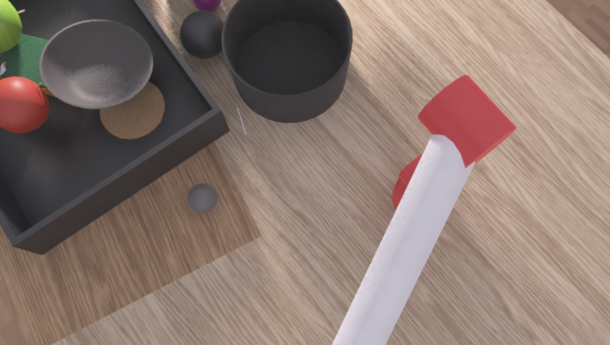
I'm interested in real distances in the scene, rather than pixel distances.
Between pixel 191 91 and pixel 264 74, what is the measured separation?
0.352 ft

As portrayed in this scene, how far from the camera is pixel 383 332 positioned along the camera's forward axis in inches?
18.35

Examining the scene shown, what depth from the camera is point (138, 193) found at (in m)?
0.763

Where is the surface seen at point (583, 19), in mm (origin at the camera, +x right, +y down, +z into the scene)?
(811, -448, 1626)

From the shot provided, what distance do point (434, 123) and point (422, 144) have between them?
1.102 feet

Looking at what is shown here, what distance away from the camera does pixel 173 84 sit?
0.804 meters

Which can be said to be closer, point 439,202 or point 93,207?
point 439,202

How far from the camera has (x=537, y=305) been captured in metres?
0.713

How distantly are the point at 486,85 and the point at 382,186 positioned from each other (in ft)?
0.704

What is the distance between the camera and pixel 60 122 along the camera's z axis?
0.791m

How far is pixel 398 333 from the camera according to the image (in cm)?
70.6

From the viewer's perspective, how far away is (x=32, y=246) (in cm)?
70.0

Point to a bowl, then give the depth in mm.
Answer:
(96, 64), 782 mm

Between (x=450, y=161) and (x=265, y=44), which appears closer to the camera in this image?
(x=450, y=161)

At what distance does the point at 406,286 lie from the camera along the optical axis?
0.460 metres

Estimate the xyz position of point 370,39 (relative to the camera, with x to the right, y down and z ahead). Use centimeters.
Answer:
(9.6, -19.6, 82.3)

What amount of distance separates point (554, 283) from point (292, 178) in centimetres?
36.8

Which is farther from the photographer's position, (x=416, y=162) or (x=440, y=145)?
(x=416, y=162)
